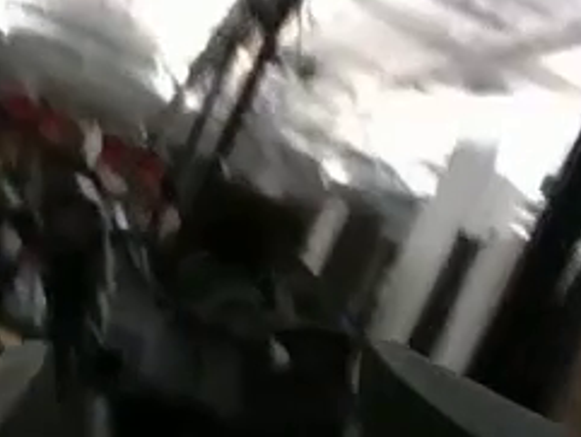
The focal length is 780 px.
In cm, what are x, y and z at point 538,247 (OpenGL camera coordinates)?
(21.6, -2.7, -75.0)

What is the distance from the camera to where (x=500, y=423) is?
83 mm

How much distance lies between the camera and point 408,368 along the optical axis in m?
0.096

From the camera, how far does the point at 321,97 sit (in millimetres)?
5045

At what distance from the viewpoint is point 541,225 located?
75.9cm

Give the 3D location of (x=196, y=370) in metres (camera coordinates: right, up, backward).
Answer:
(-0.054, -0.085, -0.436)

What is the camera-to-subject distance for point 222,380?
1.428ft

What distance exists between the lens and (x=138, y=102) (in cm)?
502.0

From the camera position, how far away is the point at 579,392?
3256 mm

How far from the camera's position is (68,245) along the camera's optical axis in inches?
26.47

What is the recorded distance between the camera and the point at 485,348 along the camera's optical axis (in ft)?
2.462
